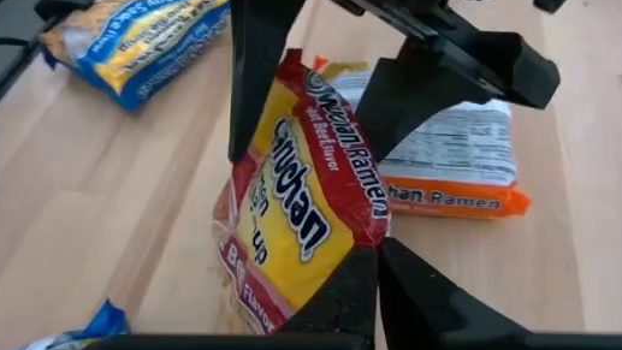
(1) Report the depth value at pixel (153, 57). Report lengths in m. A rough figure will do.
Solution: About 0.29 m.
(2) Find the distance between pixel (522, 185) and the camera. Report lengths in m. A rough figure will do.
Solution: About 0.23 m.
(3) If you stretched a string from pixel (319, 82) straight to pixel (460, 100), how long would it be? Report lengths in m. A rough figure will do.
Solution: About 0.06 m.
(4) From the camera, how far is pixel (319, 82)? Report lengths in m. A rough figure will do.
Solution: About 0.16 m.
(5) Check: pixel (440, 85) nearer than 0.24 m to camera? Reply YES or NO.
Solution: YES.
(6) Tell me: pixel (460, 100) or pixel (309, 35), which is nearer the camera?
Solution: Pixel (460, 100).
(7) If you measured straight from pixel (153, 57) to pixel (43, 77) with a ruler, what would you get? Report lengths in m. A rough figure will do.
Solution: About 0.11 m.
